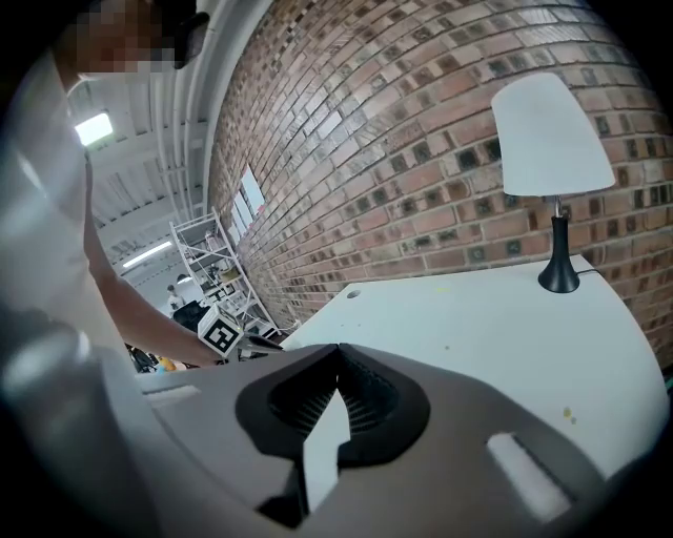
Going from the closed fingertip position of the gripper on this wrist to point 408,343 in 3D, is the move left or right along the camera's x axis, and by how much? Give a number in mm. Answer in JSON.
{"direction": "right", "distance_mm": 143}

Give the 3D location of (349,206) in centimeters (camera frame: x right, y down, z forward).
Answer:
(4.0, -21.8, 54.8)

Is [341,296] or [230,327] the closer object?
[230,327]

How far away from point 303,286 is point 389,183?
32.20 inches

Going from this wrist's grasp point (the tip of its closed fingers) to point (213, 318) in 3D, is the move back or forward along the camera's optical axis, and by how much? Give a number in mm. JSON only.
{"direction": "forward", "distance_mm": 139}

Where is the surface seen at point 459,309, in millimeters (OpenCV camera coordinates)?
(255, 90, 284)

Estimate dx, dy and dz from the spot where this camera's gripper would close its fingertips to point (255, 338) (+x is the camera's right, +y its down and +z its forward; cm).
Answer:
(-19.5, 12.1, 23.5)

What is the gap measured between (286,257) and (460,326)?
38.32 inches

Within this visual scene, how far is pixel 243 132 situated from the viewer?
740 mm

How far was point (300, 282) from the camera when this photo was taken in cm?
104.6

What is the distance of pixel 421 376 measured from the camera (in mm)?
61

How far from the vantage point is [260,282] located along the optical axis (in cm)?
169.6

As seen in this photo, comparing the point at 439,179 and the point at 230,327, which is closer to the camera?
the point at 230,327

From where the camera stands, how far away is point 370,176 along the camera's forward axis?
1.469ft

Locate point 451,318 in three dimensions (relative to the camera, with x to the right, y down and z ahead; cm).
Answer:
(22.9, 10.5, 27.4)

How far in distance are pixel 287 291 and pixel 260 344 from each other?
0.969 meters

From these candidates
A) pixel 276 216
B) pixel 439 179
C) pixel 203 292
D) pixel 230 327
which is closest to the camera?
pixel 230 327

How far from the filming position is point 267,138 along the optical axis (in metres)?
0.637

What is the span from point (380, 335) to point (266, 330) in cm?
226.9

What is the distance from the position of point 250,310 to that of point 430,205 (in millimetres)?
2836

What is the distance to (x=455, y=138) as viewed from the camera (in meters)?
0.262

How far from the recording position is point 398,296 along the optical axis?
1.470 ft

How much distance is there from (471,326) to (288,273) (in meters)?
1.060

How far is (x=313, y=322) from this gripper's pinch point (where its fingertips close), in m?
0.447

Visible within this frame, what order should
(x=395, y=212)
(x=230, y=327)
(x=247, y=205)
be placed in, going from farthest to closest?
1. (x=247, y=205)
2. (x=395, y=212)
3. (x=230, y=327)

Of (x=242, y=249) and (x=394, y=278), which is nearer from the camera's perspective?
(x=394, y=278)

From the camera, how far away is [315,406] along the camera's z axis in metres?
0.080
